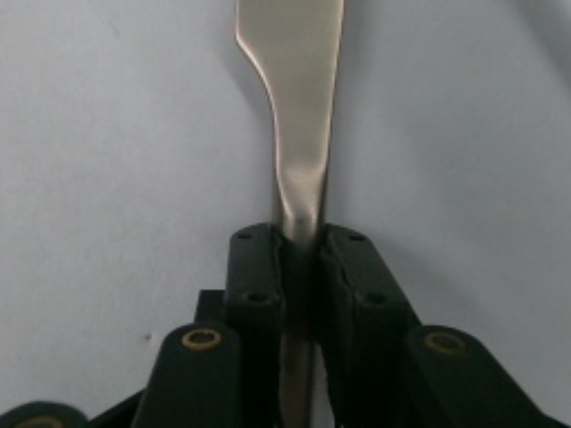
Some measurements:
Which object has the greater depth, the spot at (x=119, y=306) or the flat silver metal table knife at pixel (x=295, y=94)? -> The spot at (x=119, y=306)
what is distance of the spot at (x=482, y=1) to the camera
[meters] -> 0.11 m
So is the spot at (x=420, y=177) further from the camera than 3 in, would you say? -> Yes
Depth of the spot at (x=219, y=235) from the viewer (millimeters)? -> 108 mm
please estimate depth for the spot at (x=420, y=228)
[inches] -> 4 in
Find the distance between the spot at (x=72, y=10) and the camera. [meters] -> 0.10 m
